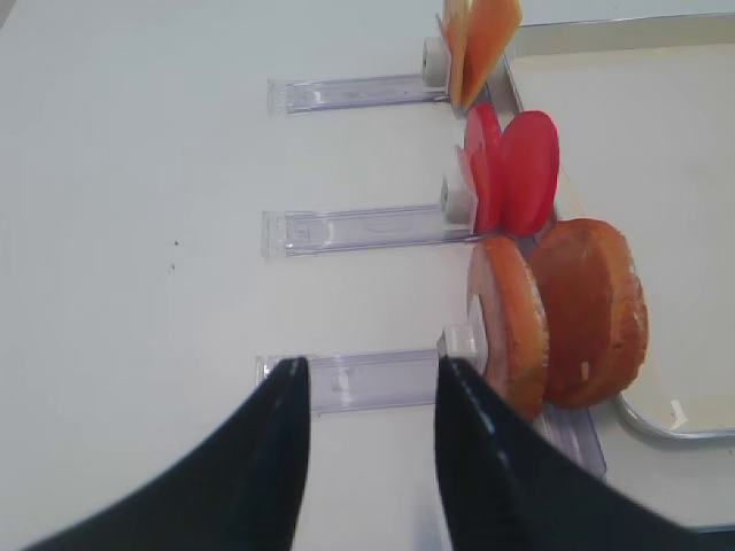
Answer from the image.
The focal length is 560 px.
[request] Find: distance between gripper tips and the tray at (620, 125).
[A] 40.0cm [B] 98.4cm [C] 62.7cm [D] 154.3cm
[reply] A
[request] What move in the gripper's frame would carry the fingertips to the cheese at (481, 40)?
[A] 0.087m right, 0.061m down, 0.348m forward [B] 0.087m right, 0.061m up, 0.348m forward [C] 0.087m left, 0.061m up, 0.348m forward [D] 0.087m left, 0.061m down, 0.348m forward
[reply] B
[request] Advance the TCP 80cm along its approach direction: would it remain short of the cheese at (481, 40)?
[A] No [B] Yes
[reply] A
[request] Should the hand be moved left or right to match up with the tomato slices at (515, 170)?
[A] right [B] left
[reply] A
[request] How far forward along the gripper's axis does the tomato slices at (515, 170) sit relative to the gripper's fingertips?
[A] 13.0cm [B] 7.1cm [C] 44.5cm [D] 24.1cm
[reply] D
